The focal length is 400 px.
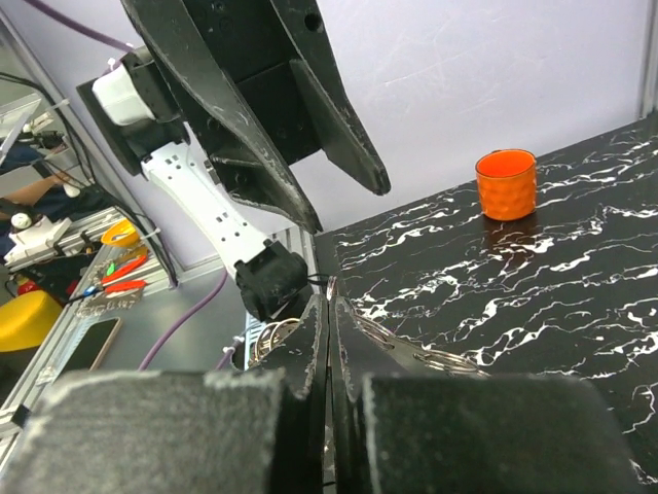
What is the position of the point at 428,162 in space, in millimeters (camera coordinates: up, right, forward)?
(179, 190, 806)

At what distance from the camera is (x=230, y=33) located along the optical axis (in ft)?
0.601

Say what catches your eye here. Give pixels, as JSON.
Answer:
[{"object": "keyring", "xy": [437, 359]}]

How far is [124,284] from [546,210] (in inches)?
33.59

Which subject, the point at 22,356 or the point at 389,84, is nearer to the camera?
the point at 389,84

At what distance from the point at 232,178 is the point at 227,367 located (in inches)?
17.33

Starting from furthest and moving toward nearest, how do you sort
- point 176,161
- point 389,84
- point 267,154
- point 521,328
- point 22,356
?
point 22,356, point 389,84, point 176,161, point 521,328, point 267,154

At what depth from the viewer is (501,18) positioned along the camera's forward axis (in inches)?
26.72

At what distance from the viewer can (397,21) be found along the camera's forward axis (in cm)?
66.4

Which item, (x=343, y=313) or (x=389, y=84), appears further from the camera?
(x=389, y=84)

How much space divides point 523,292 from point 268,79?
0.449 m

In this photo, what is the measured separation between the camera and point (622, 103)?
78.8cm

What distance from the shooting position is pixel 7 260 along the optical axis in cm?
119.6

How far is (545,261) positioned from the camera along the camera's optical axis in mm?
550

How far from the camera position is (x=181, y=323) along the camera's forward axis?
2.317ft

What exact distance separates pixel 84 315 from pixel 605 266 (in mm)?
941

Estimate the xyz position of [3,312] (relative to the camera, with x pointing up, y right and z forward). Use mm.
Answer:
(-318, -1720, 2078)

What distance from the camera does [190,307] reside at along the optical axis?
0.739 m
